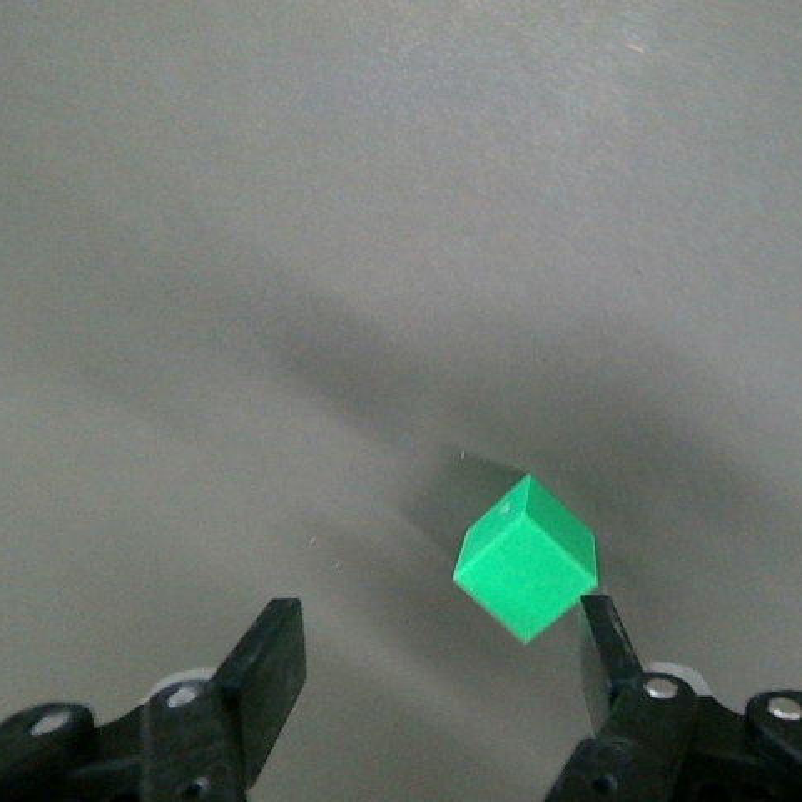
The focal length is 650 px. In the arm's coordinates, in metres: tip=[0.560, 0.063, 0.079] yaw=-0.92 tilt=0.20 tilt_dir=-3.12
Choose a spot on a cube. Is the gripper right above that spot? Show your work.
Cube: pixel (523, 557)
Where the gripper would land: (472, 550)
Offset right in the picture: about 0.017 m
Offset up in the picture: about -0.001 m
Picture right, in the arm's axes = (cos(yaw), sin(yaw)) = (cos(-0.92), sin(-0.92)) = (0.606, -0.796)
Picture up, in the arm's axes = (-sin(yaw), cos(yaw)) = (0.796, 0.606)
Move = offset right * picture right + offset up * picture up = 0.017 * (0.606, -0.796) + (-0.001) * (0.796, 0.606) = (0.010, -0.014) m
Goal = tip + move = (0.560, 0.063) + (0.010, -0.014) = (0.570, 0.049) m
Length of the move = sqrt(0.010^2 + (-0.014)^2) = 0.017 m
Lined up (within 0.02 m)? 0.017 < 0.02, so yes
